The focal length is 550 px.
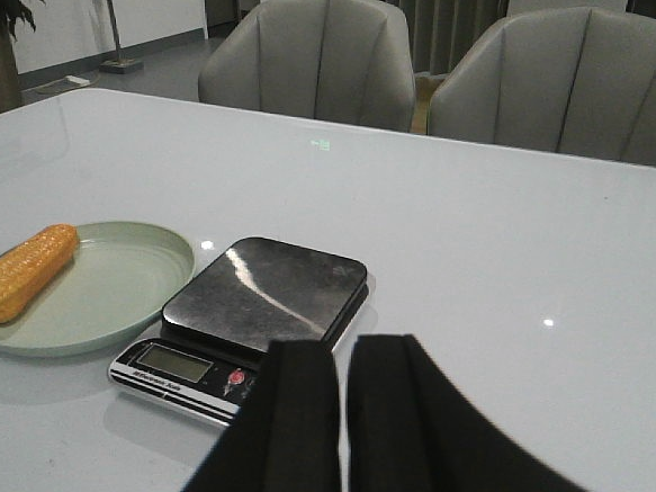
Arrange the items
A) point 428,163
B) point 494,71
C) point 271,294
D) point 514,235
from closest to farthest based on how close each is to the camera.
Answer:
1. point 271,294
2. point 514,235
3. point 428,163
4. point 494,71

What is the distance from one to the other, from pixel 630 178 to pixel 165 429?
68.0 centimetres

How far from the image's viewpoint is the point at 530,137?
1120 mm

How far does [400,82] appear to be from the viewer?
1097mm

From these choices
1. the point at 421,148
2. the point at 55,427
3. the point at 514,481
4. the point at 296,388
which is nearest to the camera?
the point at 514,481

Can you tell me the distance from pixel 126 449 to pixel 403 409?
1.112ft

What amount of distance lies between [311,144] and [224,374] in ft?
1.735

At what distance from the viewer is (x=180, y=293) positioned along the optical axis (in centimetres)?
46.5

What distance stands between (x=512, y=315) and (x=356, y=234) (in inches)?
7.77

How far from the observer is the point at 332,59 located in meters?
1.229

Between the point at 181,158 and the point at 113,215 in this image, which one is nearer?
the point at 113,215

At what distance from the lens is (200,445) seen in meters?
0.382

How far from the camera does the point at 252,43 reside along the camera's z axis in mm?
1241

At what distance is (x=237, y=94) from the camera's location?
49.24 inches

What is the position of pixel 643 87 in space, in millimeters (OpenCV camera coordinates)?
(566, -285, 993)

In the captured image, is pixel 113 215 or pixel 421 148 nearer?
pixel 113 215

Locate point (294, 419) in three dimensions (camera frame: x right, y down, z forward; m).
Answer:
(-0.005, 0.028, 0.090)

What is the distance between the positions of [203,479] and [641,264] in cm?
60.9

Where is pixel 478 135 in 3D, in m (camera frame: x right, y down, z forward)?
(0.306, -0.224, 1.119)

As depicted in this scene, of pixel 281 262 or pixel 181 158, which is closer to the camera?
pixel 281 262

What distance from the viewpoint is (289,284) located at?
476 mm

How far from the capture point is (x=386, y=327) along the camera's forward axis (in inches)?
19.21

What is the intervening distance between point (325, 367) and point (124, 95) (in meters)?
1.116
